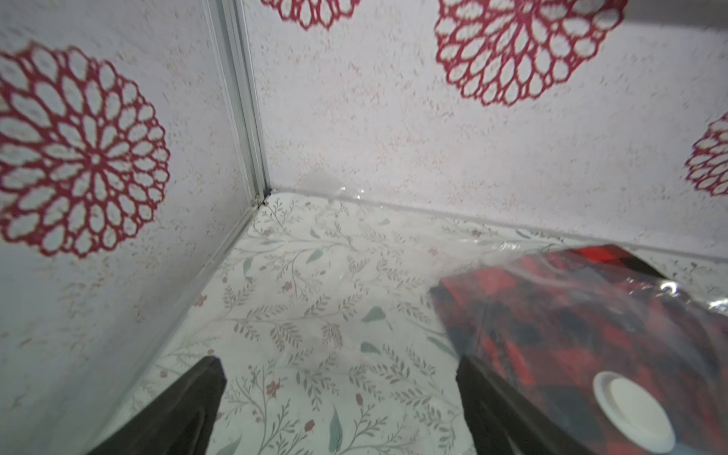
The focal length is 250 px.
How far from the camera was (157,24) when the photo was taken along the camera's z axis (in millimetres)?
290

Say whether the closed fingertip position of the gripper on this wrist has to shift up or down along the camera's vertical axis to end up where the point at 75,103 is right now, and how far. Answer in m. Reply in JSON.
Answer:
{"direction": "up", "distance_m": 0.154}

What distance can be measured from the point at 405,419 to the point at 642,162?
1.502 feet

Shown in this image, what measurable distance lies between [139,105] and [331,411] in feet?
1.198

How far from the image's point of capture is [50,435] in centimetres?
22.0

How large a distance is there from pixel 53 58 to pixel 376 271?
0.370 meters

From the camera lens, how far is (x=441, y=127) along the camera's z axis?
37.9 centimetres

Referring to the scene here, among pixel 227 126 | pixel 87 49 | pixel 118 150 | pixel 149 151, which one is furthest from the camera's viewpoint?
pixel 227 126

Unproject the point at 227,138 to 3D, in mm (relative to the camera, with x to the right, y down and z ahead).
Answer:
(-199, -136, 428)

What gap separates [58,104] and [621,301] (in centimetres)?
63.8

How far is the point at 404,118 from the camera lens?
382 millimetres

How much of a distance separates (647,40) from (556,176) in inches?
6.38

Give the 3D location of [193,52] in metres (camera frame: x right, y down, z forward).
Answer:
(-0.205, -0.219, 0.343)

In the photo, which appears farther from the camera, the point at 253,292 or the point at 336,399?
the point at 253,292

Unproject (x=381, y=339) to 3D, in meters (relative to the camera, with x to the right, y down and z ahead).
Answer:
(0.039, 0.120, 0.284)

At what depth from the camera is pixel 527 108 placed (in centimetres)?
34.5

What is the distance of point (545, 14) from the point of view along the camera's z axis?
0.943ft

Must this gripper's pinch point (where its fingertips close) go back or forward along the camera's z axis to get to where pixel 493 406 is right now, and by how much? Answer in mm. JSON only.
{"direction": "back", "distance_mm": 23}

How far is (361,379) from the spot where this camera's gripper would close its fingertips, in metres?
0.186

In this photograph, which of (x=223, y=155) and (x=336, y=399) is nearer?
(x=336, y=399)

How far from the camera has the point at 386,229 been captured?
0.410 metres

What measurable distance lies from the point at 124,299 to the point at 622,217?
722 millimetres

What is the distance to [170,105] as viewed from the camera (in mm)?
324

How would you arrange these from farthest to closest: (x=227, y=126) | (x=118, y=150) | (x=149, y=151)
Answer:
1. (x=227, y=126)
2. (x=149, y=151)
3. (x=118, y=150)

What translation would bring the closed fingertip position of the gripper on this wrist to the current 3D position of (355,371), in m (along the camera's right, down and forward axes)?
(0.009, 0.090, 0.165)

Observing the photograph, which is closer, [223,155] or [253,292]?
[253,292]

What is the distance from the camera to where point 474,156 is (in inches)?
15.53
